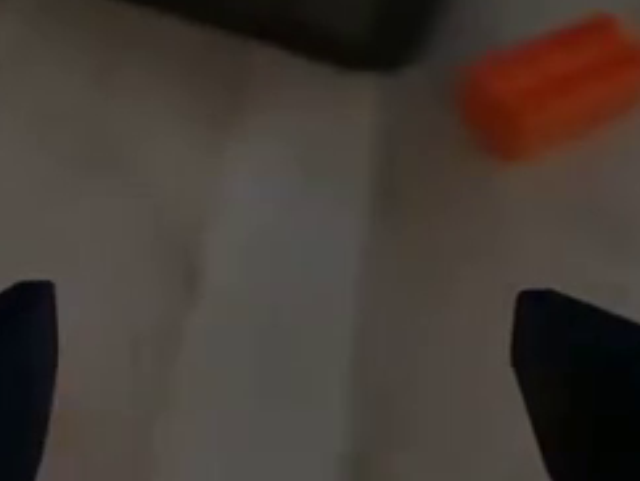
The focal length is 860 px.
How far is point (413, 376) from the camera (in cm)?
23.3
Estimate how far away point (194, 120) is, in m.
0.289
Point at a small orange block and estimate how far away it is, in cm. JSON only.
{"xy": [556, 85], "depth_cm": 28.2}
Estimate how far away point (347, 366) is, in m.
0.234
